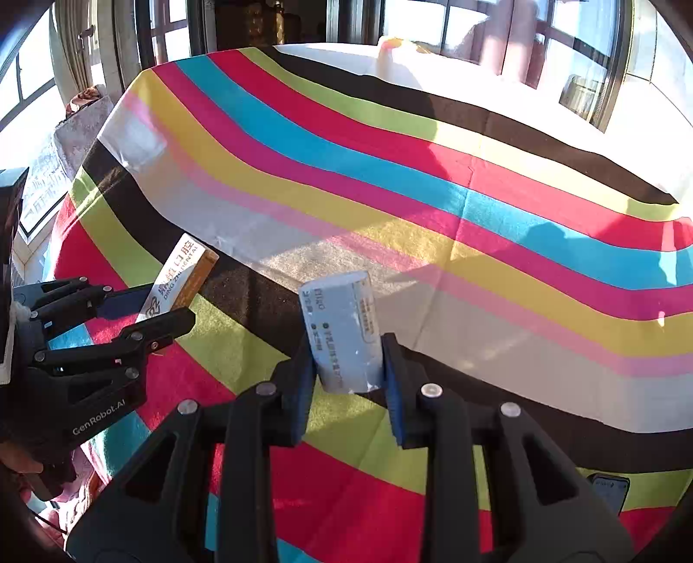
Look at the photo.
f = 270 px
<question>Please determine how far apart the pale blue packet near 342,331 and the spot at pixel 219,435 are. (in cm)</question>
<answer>Approximately 5.7 cm</answer>
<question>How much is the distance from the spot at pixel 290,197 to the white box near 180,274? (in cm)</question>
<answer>Approximately 15.9 cm</answer>
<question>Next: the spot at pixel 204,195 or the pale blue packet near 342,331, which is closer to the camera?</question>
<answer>The pale blue packet near 342,331</answer>
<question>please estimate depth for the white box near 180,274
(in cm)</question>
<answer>Approximately 14.7 cm</answer>
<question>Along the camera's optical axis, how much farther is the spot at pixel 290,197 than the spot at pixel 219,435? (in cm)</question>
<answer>Approximately 21.3 cm</answer>
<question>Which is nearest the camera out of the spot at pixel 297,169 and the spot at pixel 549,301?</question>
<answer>The spot at pixel 549,301</answer>
